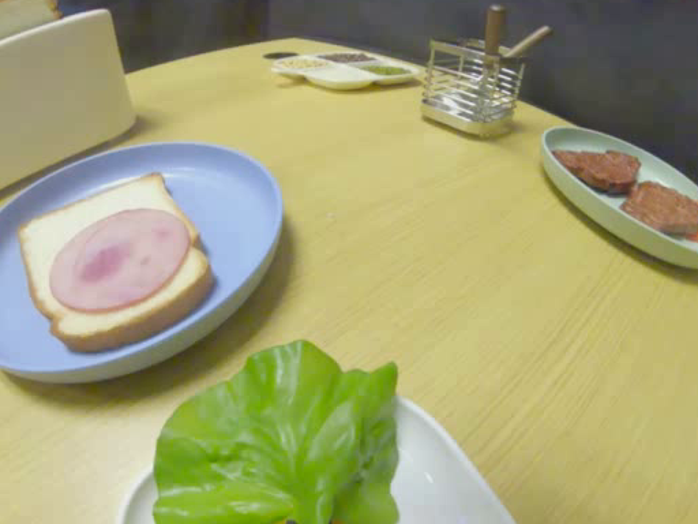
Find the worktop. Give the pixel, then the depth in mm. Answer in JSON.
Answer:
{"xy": [522, 314], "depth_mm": 242}

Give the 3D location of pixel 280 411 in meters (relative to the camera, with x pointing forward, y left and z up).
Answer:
(0.149, 0.024, -0.060)

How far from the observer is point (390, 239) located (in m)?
0.284

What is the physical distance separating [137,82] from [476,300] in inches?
24.03

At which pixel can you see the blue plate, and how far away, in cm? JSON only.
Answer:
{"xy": [236, 198], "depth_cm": 28.4}

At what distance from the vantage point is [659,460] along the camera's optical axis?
0.170m

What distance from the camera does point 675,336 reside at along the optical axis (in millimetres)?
241

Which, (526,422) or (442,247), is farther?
(442,247)

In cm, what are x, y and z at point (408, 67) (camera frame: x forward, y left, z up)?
(57.7, -8.6, 32.2)

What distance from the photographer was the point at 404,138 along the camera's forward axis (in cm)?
40.7

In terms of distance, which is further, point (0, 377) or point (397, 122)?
point (397, 122)

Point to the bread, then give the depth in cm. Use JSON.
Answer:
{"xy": [116, 259], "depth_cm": 22.2}

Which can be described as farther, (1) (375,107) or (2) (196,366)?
(1) (375,107)

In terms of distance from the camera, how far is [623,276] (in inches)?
11.07

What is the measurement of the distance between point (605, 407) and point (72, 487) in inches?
10.52

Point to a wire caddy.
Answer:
(471, 85)

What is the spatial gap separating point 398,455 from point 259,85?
0.523m

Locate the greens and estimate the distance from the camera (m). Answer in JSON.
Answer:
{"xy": [270, 449], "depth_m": 0.140}

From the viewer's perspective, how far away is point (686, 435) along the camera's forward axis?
0.596 ft

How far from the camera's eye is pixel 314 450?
0.446 ft

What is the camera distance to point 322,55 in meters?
0.603

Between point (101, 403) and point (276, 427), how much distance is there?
0.100 meters

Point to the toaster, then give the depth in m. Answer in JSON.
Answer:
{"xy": [8, 109], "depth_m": 0.278}
